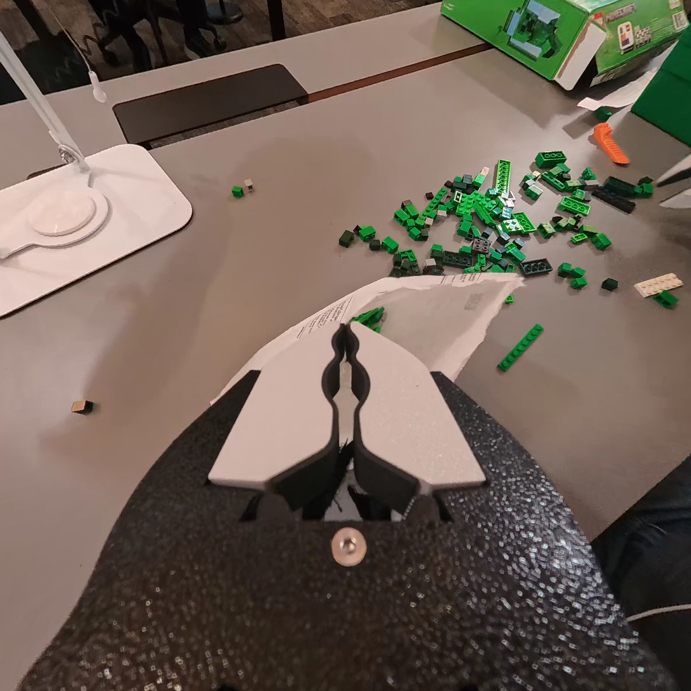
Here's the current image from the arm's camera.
> What distance separates the surface at column 319, row 676 from the surface at column 330, row 433? Tell me briefly.
~0.042 meters
> Now find how far the surface at column 380, row 344 is from the surface at column 621, row 142. Tell me briefly.
Straight line: 0.550 meters.
> what depth is the surface at column 375, row 256 at
Tell me briefly.
0.313 meters.
> At what distance from the camera does the surface at column 435, row 426 appear? Tell me briefly.
It's roughly 0.077 meters from the lens.
